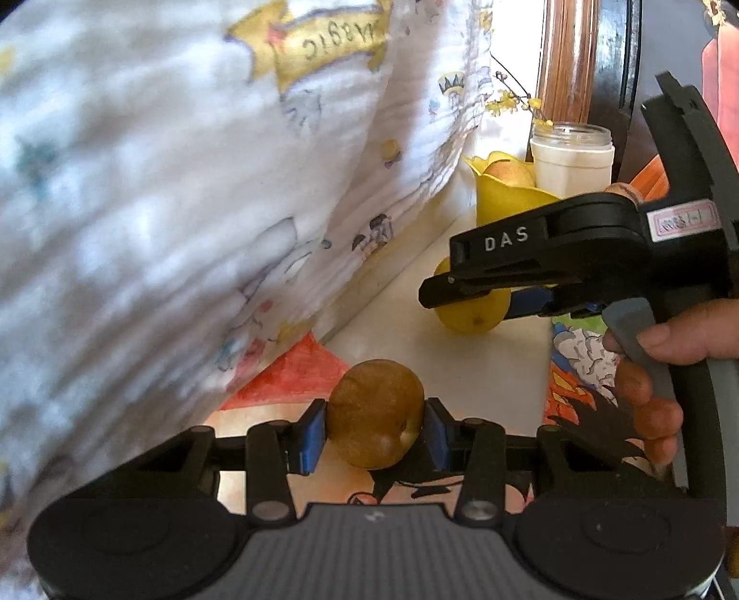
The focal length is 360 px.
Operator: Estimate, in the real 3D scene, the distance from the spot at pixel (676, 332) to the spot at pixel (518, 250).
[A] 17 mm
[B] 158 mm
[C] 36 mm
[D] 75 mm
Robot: D
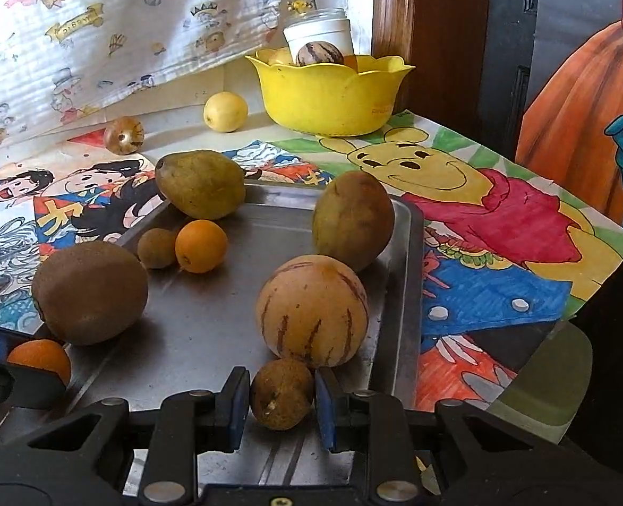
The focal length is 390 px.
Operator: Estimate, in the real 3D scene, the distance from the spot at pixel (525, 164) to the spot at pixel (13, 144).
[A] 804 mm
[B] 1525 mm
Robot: A
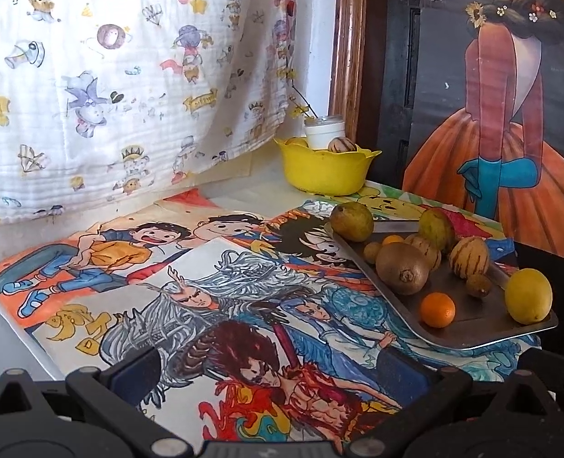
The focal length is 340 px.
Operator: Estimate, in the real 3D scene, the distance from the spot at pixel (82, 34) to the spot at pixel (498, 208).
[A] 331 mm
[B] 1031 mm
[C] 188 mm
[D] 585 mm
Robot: B
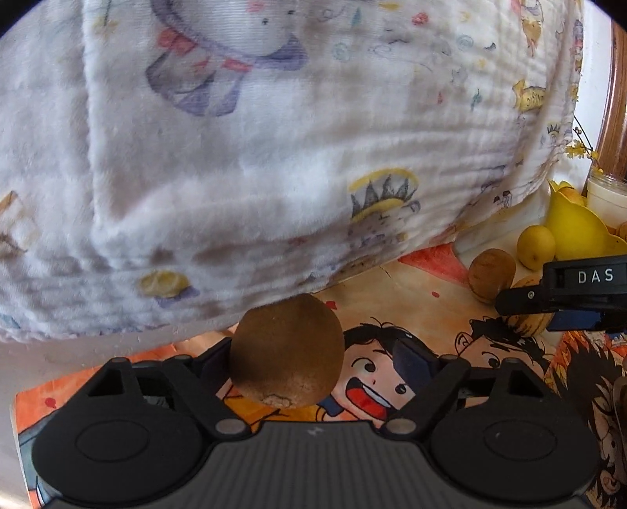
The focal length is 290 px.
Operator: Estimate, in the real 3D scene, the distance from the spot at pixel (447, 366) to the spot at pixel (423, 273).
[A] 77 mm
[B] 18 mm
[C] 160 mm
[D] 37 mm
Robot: C
